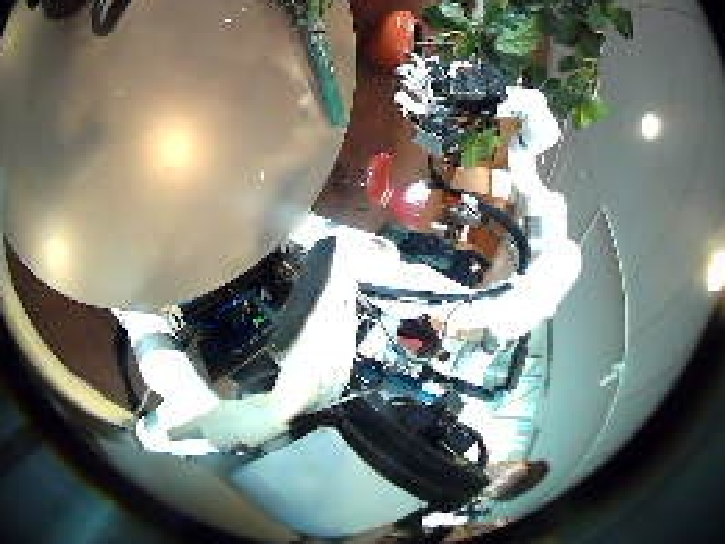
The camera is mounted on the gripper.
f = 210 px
camera proximity point x=287, y=1 vs point x=406, y=145	point x=287, y=1
measured depth of point x=229, y=137	261mm
far object point x=240, y=98 vs point x=237, y=170	point x=237, y=170
point x=276, y=262 depth (from camera)	601mm
estimated depth of point x=256, y=18	144mm
distance between point x=229, y=137 and point x=240, y=98	72mm
point x=287, y=1 → point x=237, y=170 length	361mm
